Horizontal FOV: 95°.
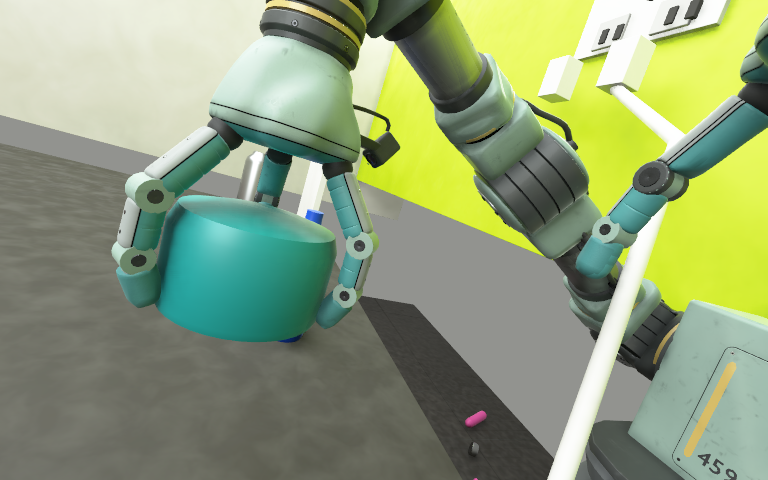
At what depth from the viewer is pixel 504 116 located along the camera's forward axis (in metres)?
0.299

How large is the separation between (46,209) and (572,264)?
3.745ft

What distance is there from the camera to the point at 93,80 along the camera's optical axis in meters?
2.180

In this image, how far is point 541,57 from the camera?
1108 mm

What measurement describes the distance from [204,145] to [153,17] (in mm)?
2768

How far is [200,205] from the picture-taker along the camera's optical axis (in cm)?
19.6

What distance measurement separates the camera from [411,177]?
6.018 ft

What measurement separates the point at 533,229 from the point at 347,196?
0.751 feet

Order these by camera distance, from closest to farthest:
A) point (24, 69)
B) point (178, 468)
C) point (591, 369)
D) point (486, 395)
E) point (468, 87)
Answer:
point (468, 87), point (178, 468), point (591, 369), point (24, 69), point (486, 395)

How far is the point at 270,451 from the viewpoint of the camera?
0.376 m

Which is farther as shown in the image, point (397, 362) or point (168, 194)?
point (397, 362)

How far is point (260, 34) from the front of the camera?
2391 mm

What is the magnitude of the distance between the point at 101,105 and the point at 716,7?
291.1 centimetres

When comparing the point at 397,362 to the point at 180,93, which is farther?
the point at 397,362

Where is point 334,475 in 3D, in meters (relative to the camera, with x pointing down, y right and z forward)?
(0.249, -0.052, 0.371)

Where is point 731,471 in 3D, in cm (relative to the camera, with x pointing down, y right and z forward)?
(25.0, 37.6, 37.9)

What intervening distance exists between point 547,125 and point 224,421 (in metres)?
1.052

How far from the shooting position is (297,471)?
0.362 metres

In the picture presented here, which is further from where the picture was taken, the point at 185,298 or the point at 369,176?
the point at 369,176

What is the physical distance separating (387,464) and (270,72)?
418 millimetres

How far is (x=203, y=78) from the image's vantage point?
2.355 metres

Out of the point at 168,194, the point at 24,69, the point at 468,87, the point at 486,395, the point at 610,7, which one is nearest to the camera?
the point at 168,194

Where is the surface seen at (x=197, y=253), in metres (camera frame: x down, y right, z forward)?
(0.007, -0.095, 0.178)
